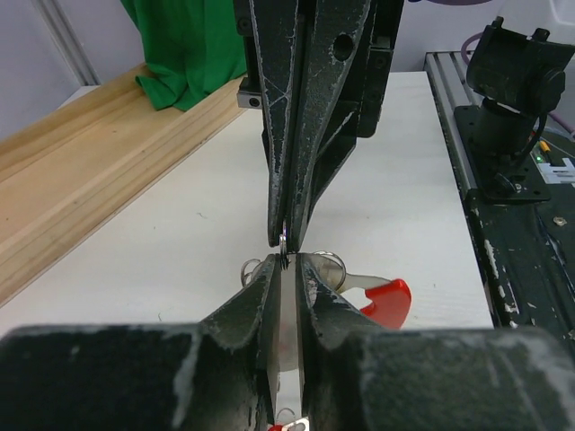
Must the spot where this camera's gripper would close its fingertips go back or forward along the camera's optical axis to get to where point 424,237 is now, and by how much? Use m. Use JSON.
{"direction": "forward", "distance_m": 0.224}

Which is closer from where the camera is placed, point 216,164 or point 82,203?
point 82,203

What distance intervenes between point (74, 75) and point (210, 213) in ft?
1.909

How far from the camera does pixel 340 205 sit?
41.9 centimetres

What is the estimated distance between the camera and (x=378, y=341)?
0.033 metres

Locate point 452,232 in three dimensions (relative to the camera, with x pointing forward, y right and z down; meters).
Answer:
(0.374, 0.170, 0.019)

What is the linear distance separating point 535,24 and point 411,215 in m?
0.217

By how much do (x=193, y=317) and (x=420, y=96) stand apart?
48.3 cm

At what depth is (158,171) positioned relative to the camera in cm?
48.2

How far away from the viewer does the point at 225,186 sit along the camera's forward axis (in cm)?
46.4

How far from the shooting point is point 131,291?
1.194 ft

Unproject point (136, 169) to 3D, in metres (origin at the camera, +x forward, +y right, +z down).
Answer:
(0.450, -0.202, -0.059)

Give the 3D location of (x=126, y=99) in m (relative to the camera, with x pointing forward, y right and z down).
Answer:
(0.634, -0.304, -0.211)

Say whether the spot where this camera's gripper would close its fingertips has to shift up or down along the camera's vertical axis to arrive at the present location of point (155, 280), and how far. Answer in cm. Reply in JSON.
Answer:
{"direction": "down", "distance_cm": 5.1}

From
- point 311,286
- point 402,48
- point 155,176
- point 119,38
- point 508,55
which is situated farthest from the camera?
point 119,38

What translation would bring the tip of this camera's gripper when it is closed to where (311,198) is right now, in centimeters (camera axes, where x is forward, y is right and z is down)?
(1.0, 1.1, -2.6)

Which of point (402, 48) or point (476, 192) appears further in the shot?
point (402, 48)

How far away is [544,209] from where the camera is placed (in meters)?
0.373

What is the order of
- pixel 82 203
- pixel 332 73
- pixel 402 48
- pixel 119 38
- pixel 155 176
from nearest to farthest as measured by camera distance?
1. pixel 332 73
2. pixel 82 203
3. pixel 155 176
4. pixel 402 48
5. pixel 119 38

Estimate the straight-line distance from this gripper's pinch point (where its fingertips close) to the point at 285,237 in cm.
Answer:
1.2

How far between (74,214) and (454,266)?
41.8 centimetres

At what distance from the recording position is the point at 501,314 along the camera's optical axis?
0.999 feet

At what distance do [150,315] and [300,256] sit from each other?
26.2cm

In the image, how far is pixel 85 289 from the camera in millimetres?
371

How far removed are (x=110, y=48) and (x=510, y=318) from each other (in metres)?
0.844

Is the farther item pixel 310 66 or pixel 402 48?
pixel 402 48

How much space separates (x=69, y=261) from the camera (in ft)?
1.318
